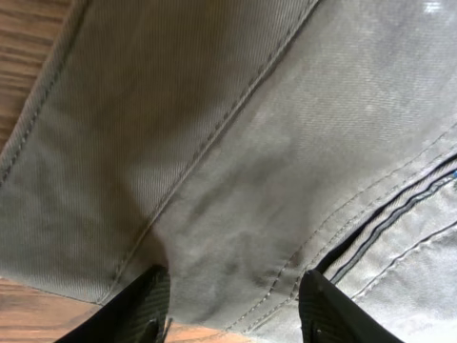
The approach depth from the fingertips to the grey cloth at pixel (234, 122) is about 1.6 cm.
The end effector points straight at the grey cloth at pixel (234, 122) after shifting 0.0 cm right and 4.6 cm up.
